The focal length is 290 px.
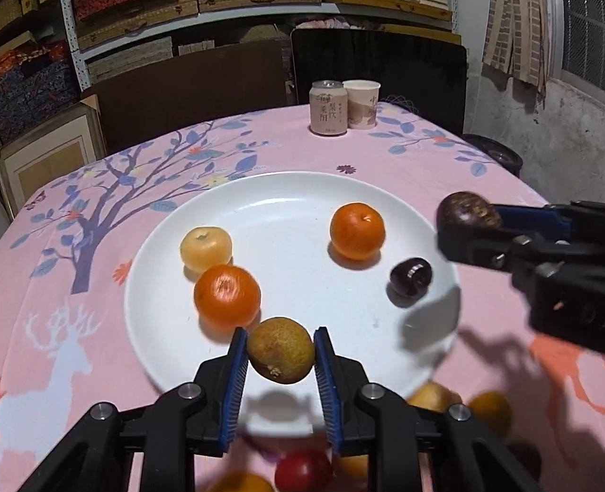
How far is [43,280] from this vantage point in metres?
0.24

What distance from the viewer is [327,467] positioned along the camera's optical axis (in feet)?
0.39

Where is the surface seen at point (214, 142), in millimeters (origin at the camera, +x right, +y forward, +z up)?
(-152, 475, 185)

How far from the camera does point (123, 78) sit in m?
0.90

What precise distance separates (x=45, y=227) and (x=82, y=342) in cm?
26.1

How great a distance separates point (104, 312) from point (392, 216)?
282 mm

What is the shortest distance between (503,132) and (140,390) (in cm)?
177.5

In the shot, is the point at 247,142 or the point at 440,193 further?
the point at 247,142

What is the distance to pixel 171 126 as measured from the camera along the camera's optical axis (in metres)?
1.08

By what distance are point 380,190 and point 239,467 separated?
26.3 cm

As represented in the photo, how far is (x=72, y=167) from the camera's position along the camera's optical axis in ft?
3.08

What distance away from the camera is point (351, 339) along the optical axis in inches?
7.51

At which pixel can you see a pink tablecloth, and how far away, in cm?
(47, 332), 18.9 cm

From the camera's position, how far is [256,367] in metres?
0.11

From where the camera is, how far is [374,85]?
0.46 m

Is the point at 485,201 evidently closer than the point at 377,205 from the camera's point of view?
Yes

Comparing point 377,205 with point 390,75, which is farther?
point 390,75

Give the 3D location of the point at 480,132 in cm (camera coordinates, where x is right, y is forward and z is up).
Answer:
(104.9, 138.7, 67.5)
